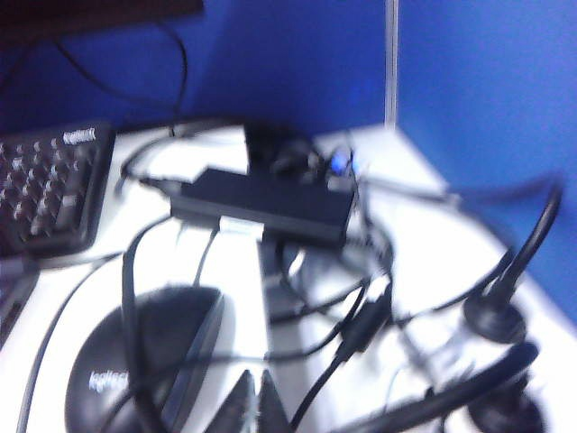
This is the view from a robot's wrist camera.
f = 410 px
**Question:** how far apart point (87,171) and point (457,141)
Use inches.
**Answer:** ~13.1 in

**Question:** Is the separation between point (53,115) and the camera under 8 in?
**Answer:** no

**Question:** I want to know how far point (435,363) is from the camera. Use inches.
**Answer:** ~8.6 in

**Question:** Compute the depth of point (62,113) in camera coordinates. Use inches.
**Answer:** ~19.8 in

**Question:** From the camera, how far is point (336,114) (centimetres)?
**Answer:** ~55.3 cm

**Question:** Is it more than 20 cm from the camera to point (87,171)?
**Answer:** yes

